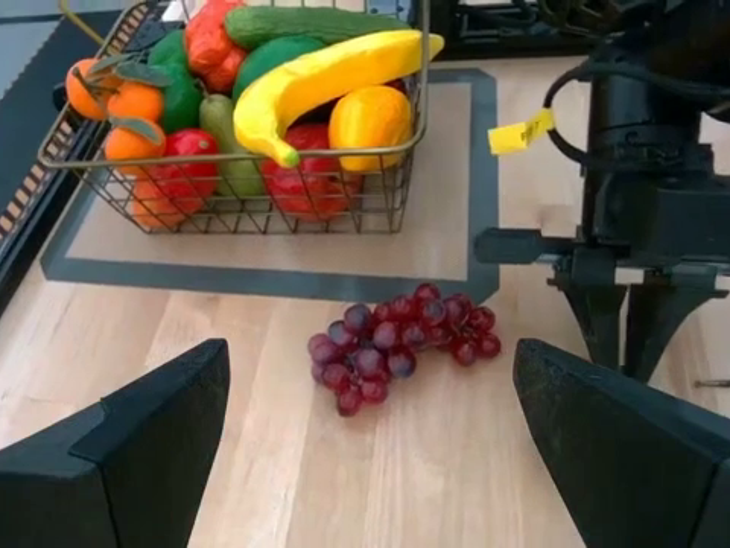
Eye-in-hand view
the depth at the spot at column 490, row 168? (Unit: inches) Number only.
17.7
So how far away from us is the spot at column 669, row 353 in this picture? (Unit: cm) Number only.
34.4
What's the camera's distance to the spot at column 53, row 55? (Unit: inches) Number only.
90.1
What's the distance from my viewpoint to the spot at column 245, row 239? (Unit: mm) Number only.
435
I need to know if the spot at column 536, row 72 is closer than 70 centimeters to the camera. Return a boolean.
true
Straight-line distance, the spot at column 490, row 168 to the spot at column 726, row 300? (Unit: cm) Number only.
20.1
